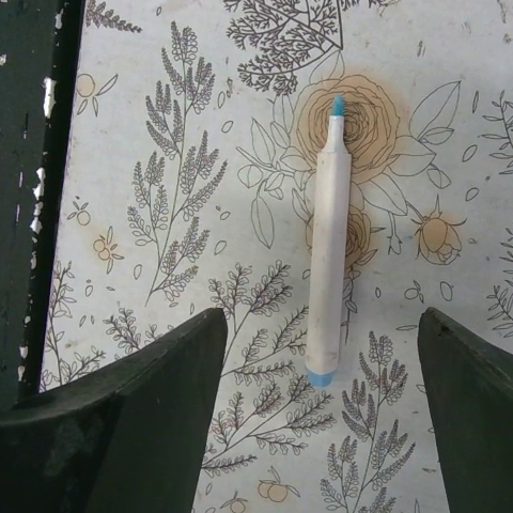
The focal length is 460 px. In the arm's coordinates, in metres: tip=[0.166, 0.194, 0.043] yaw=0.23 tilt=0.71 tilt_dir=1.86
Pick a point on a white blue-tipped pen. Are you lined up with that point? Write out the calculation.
White blue-tipped pen: pixel (327, 241)
Going straight down, the gripper lands at: (324, 294)
Offset right in the picture ≈ 0.002 m
Offset up in the picture ≈ 0.021 m
Picture right, in the arm's axes = (cos(yaw), sin(yaw)) = (cos(0.23), sin(0.23)) = (0.974, 0.228)
Picture up, in the arm's axes = (-sin(yaw), cos(yaw)) = (-0.228, 0.974)
Move = offset right × picture right + offset up × picture up = 0.002 × (0.974, 0.228) + 0.021 × (-0.228, 0.974) = (-0.003, 0.021) m
New position = tip + move = (0.166, 0.194) + (-0.003, 0.021) = (0.163, 0.215) m
Distance to move = √((-0.003)² + 0.021²) = 0.021 m
Lined up (within 0.02 m)? 0.021 ≥ 0.02, so no
